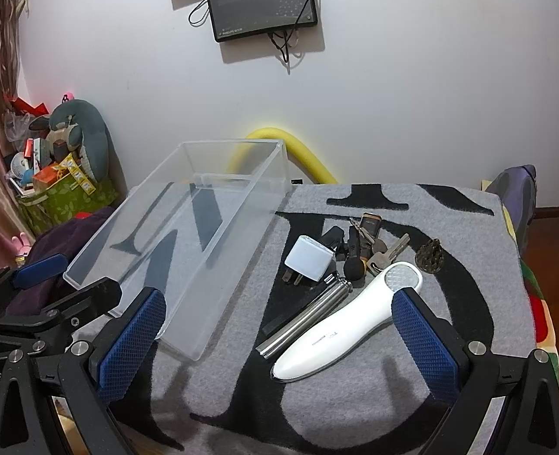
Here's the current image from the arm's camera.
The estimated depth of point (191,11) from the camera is 31.9 inches.
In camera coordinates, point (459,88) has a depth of 32.5 inches.
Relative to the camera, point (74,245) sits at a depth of 17.7 inches.
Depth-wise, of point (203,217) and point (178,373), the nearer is point (178,373).
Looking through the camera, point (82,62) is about 37.5 inches away.
